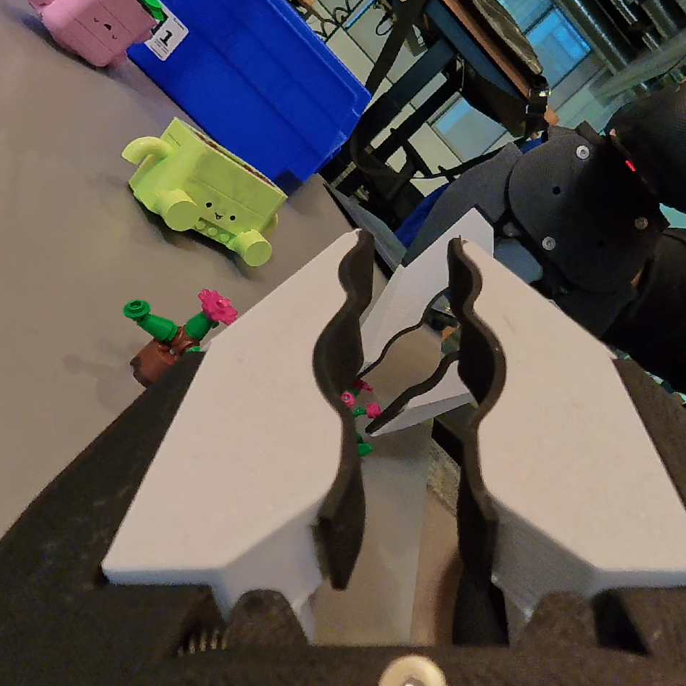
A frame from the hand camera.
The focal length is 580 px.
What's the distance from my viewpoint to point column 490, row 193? Depth: 24.1 centimetres.
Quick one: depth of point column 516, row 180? Its depth is about 23.5 centimetres.
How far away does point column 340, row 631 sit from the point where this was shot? Looks like 20.1 centimetres.
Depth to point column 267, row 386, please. Roughly 9.1 centimetres.
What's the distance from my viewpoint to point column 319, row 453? Looks like 8.0 centimetres.
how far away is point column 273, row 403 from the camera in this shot Somewhere near 8.8 centimetres.
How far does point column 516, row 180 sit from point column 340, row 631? ~18.1 centimetres
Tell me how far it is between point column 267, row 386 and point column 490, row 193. Somewhere around 18.2 centimetres.
